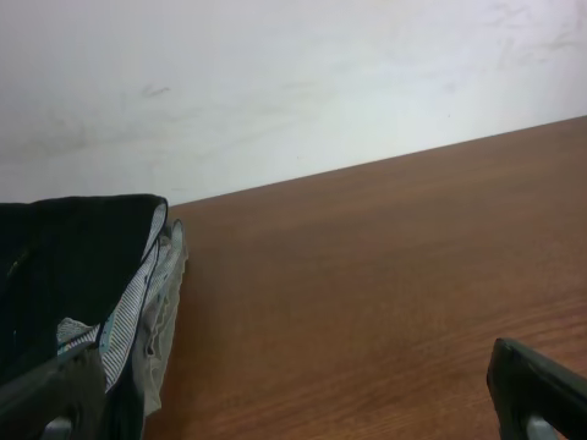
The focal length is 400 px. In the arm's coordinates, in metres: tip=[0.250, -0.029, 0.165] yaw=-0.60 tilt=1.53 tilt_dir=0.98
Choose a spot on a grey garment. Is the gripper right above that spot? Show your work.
Grey garment: pixel (158, 317)
Going straight down, the gripper lands: below the picture
Error right in the picture ≈ -0.142 m
Error up in the picture ≈ 0.194 m
Picture right, in the arm's axes = (cos(yaw), sin(yaw)) = (cos(-0.60), sin(-0.60)) = (0.825, -0.565)
Picture up, in the arm's axes = (-sin(yaw), cos(yaw)) = (0.565, 0.825)
Move = error right × picture right + error up × picture up = -0.142 × (0.825, -0.565) + 0.194 × (0.565, 0.825) = (-0.008, 0.240) m
New position = tip + move = (0.250, -0.029) + (-0.008, 0.240) = (0.242, 0.211) m
Distance to move = √((-0.008)² + 0.240²) = 0.240 m
Lined up (within 0.02 m)? 0.240 ≥ 0.02, so no
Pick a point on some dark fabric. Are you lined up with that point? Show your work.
Dark fabric: pixel (17, 264)
Going straight down, the gripper lands: below the picture
Error right in the picture ≈ -0.240 m
Error up in the picture ≈ 0.195 m
Picture right, in the arm's axes = (cos(yaw), sin(yaw)) = (cos(-0.60), sin(-0.60)) = (0.825, -0.565)
Picture up, in the arm's axes = (-sin(yaw), cos(yaw)) = (0.565, 0.825)
Move = error right × picture right + error up × picture up = -0.240 × (0.825, -0.565) + 0.195 × (0.565, 0.825) = (-0.088, 0.296) m
New position = tip + move = (0.250, -0.029) + (-0.088, 0.296) = (0.162, 0.267) m
Distance to move = √((-0.088)² + 0.296²) = 0.309 m
Lined up (within 0.02 m)? 0.309 ≥ 0.02, so no
